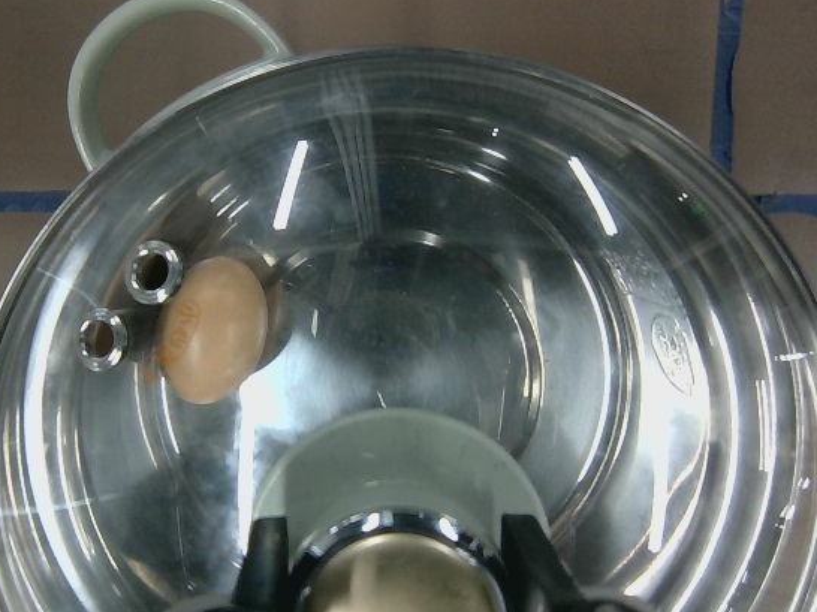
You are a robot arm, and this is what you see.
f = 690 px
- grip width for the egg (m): 0.041
